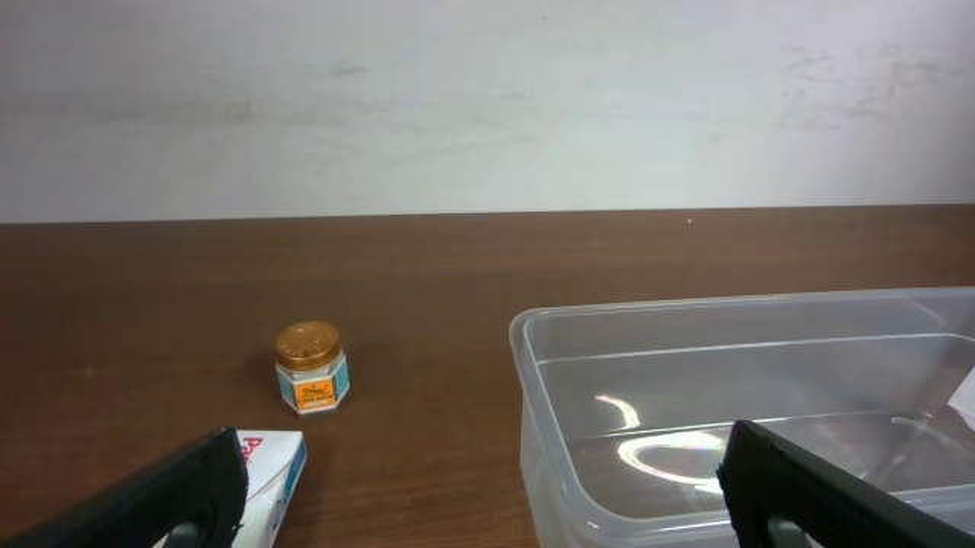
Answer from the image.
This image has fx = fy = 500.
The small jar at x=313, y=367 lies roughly twenty-four centimetres from the fingertips.
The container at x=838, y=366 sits thirty-three centimetres from the camera.
